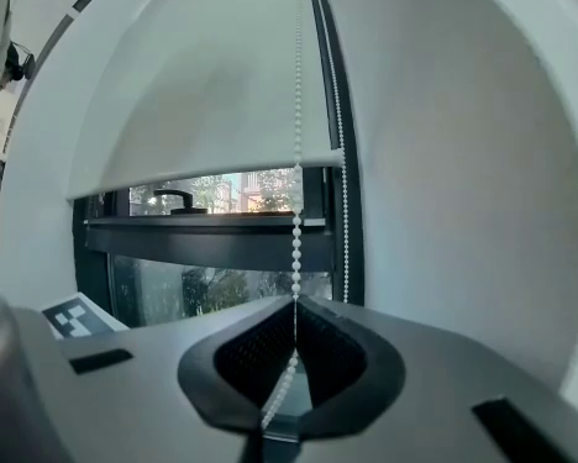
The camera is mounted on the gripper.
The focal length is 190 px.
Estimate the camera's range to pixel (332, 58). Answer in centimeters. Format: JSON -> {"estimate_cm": 22.8}
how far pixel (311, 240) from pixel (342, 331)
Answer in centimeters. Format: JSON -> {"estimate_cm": 22.0}
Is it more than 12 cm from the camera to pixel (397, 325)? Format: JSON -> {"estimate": false}
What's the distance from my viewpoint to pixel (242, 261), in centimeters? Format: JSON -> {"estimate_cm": 31.6}
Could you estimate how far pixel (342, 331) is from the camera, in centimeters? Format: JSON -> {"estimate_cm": 7.6}
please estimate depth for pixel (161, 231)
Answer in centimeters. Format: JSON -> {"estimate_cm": 34.7}
